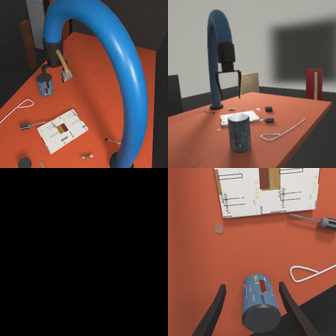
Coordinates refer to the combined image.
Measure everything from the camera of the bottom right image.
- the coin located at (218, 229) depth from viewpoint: 26 centimeters
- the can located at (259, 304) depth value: 21 centimeters
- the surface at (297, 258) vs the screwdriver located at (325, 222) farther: the surface at (297, 258)
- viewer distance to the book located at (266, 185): 23 centimeters
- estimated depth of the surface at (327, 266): 31 centimeters
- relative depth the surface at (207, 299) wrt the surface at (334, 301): -109 centimeters
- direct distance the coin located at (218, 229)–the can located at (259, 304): 17 centimeters
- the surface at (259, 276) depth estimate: 29 centimeters
